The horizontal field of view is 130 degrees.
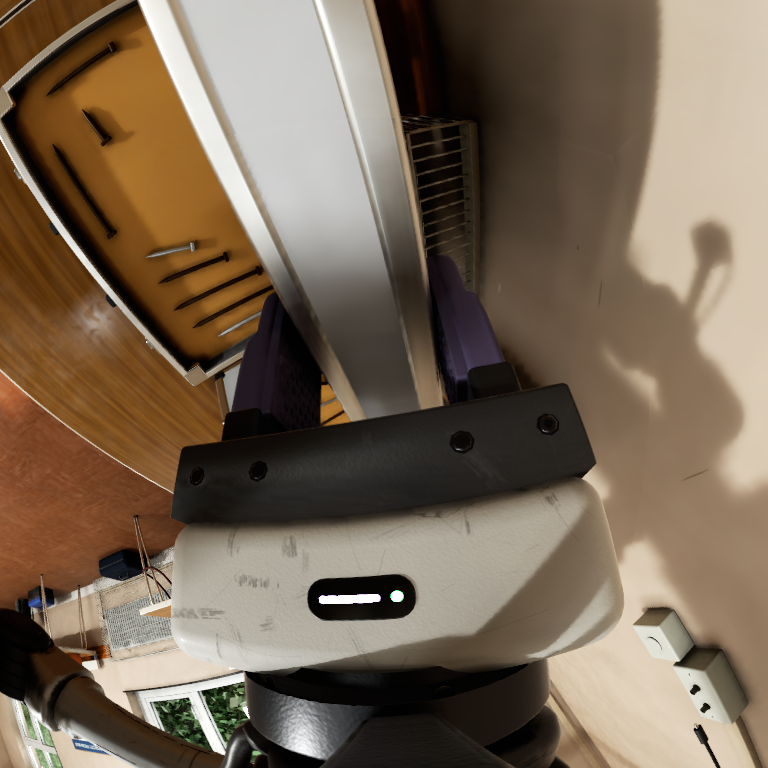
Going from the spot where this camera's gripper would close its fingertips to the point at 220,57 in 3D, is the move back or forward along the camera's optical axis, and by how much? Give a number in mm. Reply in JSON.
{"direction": "back", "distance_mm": 92}

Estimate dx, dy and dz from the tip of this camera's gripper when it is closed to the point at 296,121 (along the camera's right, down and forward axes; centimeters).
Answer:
(-1.0, -2.2, -7.8)

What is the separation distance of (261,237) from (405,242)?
34 mm

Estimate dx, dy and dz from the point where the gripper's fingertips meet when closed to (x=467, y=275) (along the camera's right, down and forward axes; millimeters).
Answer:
(131, -132, 346)

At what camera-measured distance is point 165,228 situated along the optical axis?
283mm

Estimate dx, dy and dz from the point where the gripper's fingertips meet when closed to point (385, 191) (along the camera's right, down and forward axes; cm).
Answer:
(0.7, -1.1, -6.5)

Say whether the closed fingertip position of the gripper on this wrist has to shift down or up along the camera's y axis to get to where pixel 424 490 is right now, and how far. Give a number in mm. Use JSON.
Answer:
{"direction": "down", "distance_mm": 48}

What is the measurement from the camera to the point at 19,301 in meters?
0.27

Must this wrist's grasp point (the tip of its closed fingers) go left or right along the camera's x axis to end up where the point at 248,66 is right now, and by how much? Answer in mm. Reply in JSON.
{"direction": "left", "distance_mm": 18}

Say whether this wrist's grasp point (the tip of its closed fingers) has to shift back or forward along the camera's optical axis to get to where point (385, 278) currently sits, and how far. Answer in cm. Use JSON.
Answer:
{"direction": "back", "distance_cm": 4.4}

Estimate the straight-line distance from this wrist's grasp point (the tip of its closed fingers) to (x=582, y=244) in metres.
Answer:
0.26

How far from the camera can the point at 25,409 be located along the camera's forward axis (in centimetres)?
90.7

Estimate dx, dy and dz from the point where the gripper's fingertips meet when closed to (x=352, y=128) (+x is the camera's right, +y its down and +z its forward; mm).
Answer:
(1, -20, -77)

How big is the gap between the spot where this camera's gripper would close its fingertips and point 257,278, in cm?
31.5

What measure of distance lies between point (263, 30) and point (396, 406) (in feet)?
0.42

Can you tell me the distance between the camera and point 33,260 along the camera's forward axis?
0.26 meters

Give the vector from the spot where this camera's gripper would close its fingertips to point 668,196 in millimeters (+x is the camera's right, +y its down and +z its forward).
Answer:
(211, -106, 26)

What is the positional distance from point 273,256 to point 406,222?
3.2cm

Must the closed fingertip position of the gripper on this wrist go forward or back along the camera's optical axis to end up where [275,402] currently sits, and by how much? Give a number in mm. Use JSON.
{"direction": "back", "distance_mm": 39}

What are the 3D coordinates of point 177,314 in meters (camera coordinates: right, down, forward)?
(-0.256, -0.086, 0.360)
